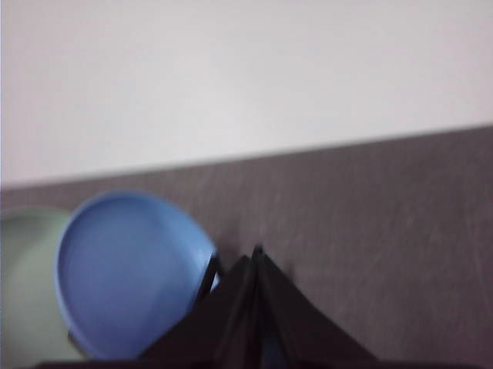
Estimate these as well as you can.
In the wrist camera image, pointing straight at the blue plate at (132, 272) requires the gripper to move down.
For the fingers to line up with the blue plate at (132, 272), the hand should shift 12 cm left.
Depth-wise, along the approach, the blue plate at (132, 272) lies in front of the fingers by 19 cm.
